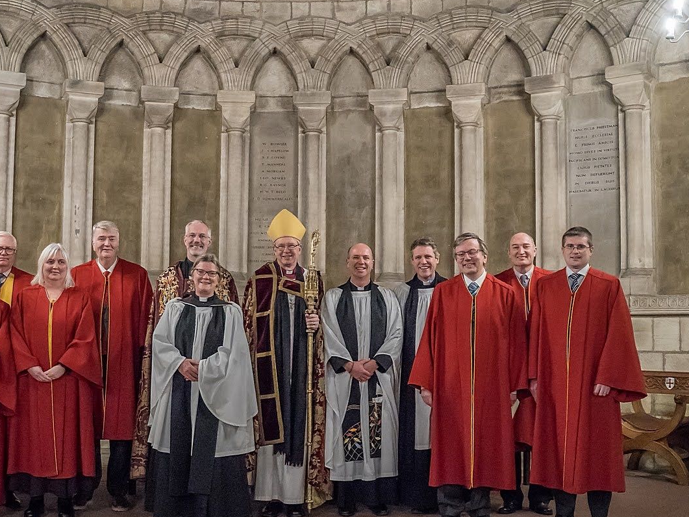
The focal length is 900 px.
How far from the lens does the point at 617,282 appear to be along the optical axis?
16.3 feet

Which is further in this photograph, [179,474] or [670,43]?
[670,43]

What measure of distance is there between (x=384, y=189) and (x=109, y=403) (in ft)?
14.9

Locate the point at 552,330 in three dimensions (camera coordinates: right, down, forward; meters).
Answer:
(1.12, 0.39, 4.97)

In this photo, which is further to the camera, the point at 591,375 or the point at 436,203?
the point at 436,203

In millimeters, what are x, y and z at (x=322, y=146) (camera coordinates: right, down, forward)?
(-232, -1166, 9398)

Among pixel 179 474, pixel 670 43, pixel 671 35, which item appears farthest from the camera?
pixel 670 43

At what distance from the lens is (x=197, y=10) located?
932 centimetres

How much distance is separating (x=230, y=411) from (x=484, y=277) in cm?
164

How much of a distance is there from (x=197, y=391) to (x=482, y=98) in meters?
5.40

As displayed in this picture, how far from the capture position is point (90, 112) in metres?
8.96

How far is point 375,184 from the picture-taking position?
9.34 meters

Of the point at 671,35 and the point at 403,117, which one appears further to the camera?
the point at 403,117

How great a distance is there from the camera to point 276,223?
5.54 meters

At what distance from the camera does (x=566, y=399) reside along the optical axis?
15.9 feet

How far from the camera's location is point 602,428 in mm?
4762

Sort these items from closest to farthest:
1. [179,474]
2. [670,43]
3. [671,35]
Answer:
[179,474] < [671,35] < [670,43]

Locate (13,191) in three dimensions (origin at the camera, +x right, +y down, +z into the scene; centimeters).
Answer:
(-328, -66, 876)

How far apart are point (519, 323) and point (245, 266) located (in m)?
4.55

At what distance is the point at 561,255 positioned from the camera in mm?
8796

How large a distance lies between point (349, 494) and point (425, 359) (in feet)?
3.07

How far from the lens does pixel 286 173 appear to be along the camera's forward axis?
31.1 ft

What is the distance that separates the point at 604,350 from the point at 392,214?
15.1 ft
